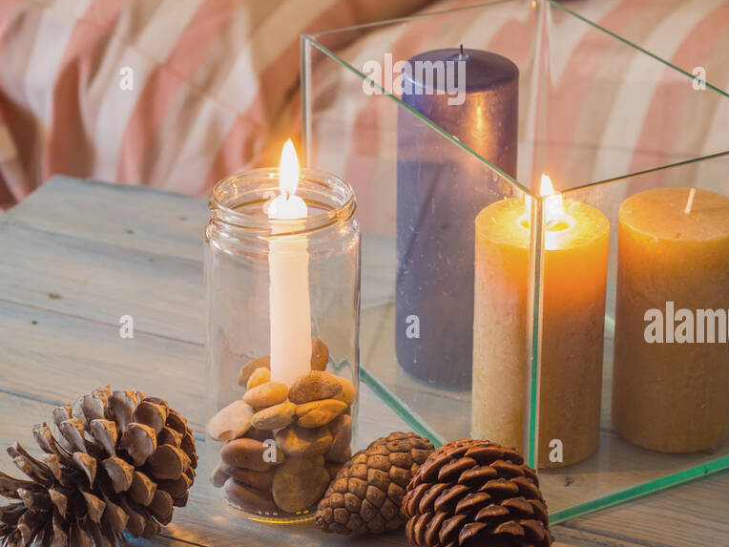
### Tell me how far into the scene the glass jar sits, measured from the camera.
86.8 centimeters

### Measure how far the purple pillar candle at pixel x=447, y=199 and the glass cube lantern at pixel x=557, y=243 are from each other.
8.1 centimeters

### From where this photo was taken, how far away is the cream pillar candle at pixel x=555, y=327?
86.1 centimeters

### 50 centimeters: is pixel x=232, y=543 farther than that from the camera? Return a boolean.
true

### What's the range from the camera to the purple pillar candle at pixel x=447, y=199?
91.7 centimeters

### how far apart the cream pillar candle at pixel x=555, y=327 and the glass jar at pixel x=281, y=339
12.0 centimeters

